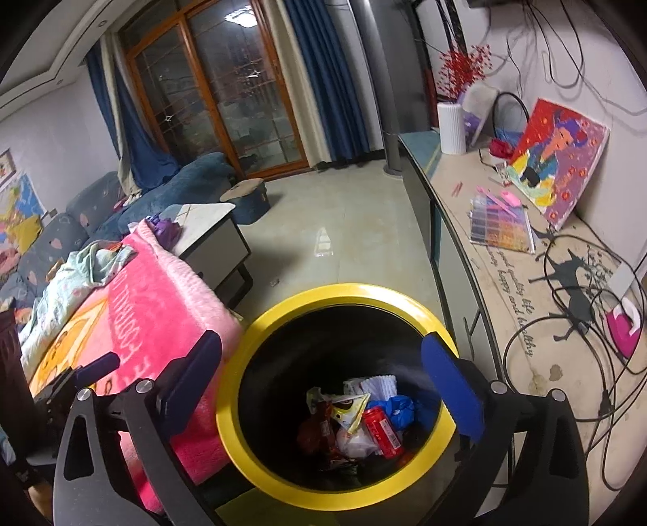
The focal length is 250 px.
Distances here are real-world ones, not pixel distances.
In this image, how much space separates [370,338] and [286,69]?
1979 millimetres

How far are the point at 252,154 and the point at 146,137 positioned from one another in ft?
4.183

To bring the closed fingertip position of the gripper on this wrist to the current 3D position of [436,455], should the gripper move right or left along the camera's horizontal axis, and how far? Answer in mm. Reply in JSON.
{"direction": "right", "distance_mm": 97}

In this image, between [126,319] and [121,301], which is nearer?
[126,319]

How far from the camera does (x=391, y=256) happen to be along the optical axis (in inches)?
43.78

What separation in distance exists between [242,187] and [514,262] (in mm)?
1737

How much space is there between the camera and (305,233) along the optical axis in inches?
56.71

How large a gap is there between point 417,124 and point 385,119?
22.7cm

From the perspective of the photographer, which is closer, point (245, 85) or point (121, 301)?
point (121, 301)

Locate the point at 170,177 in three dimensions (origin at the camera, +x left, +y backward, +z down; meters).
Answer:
(1.418, -1.918, -0.826)

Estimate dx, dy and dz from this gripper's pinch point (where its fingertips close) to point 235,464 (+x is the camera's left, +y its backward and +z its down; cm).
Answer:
(8.7, -4.9, 16.3)

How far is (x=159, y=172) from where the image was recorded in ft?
6.791

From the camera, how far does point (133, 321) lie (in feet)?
1.055

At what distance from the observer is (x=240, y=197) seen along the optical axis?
1573mm

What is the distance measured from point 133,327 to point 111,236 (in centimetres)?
224.0

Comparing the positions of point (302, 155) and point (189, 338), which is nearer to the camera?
point (189, 338)

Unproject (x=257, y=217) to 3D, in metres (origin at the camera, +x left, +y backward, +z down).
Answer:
(0.465, -1.735, -0.349)

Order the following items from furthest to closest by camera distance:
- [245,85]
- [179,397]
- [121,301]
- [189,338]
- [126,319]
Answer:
[245,85]
[121,301]
[126,319]
[189,338]
[179,397]

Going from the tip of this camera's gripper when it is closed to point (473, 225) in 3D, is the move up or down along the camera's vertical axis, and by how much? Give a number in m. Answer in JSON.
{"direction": "up", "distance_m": 0.118}

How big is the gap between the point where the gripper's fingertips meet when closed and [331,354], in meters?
0.274

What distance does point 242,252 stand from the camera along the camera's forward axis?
108.7 cm

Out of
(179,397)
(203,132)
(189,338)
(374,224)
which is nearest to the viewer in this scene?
(179,397)

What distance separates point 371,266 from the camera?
1.103 meters

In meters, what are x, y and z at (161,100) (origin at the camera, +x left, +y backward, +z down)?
(1.795, -1.881, -1.846)

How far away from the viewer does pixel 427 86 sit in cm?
127.3

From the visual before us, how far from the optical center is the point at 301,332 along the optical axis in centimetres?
34.6

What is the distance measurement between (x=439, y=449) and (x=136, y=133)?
3145 millimetres
